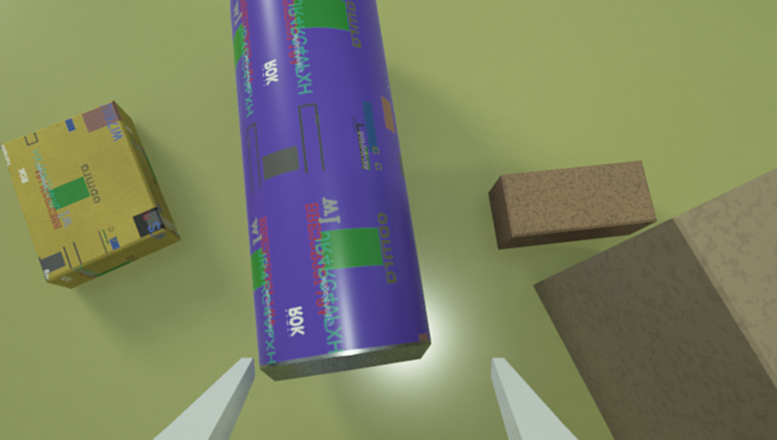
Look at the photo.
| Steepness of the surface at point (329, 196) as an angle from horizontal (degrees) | 3 |
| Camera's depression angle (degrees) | 75 |
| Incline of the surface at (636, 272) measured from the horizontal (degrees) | 90 |
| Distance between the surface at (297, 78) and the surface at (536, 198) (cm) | 9.0 |
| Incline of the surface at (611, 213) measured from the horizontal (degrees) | 0 |
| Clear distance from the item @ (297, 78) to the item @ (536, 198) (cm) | 3.4 |
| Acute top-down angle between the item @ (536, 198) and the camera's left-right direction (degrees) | 7 |
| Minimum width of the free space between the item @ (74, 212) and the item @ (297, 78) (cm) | 3.1 |
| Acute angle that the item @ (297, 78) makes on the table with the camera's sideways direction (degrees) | 82 |
